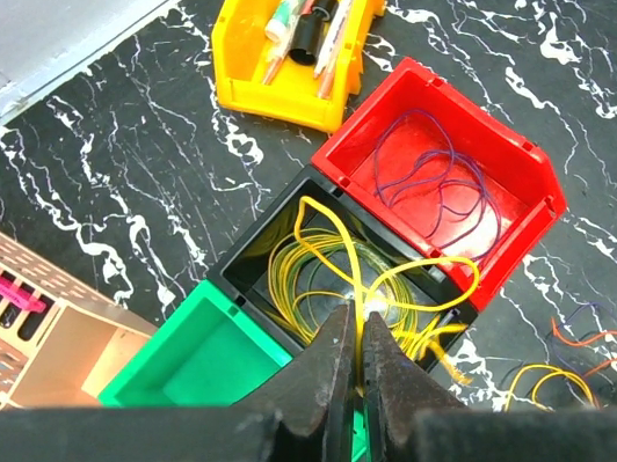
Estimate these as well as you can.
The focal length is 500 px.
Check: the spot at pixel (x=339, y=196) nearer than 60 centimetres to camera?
Yes
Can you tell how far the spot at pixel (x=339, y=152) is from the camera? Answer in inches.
About 16.1 inches
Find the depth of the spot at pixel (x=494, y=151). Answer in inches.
About 16.0 inches
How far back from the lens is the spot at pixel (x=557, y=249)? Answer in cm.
About 42.7 centimetres
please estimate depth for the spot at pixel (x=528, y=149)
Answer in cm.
About 37.7 centimetres
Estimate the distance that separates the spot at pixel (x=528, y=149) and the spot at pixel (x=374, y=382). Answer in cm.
About 34.5 centimetres
